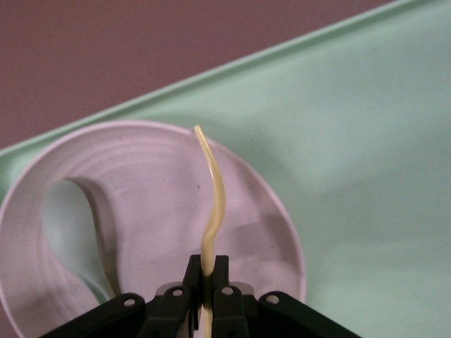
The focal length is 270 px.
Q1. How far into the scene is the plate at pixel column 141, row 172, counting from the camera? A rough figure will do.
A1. 18 centimeters

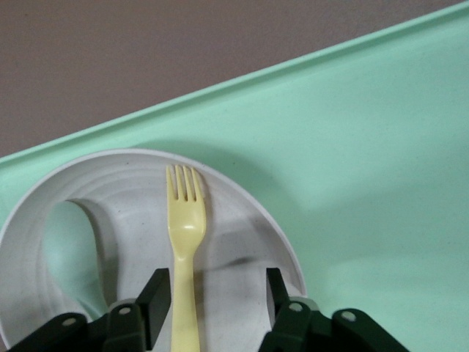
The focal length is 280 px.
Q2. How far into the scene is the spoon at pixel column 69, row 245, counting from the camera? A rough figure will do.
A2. 17 centimeters

